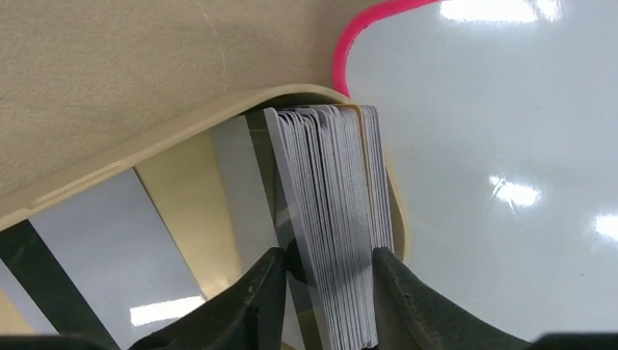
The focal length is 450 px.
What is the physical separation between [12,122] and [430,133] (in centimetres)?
15.1

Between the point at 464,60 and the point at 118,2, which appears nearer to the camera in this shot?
the point at 118,2

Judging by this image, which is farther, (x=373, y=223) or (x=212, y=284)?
(x=212, y=284)

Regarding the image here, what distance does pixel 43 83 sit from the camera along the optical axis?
0.495 ft

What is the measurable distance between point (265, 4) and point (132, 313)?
12.9cm

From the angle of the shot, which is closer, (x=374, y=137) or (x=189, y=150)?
(x=374, y=137)

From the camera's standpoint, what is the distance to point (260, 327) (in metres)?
0.094

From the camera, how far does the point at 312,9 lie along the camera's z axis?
0.194 meters

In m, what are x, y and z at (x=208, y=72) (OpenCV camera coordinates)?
(-0.038, -0.039, 0.176)

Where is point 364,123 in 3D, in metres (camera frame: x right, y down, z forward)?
(0.017, -0.016, 0.142)

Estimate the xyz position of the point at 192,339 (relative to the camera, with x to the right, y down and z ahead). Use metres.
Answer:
(-0.020, 0.028, 0.075)

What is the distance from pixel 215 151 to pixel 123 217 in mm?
41

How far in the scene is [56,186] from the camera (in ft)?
0.464

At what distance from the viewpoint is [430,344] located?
69mm

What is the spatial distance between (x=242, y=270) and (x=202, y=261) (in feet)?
0.058

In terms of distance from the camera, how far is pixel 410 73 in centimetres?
18.4

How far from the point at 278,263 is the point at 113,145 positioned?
0.252ft

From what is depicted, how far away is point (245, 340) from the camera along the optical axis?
0.081 m

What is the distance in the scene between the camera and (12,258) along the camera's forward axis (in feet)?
0.490

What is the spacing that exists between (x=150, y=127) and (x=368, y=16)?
0.304 ft

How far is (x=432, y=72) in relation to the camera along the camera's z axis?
18.3 cm
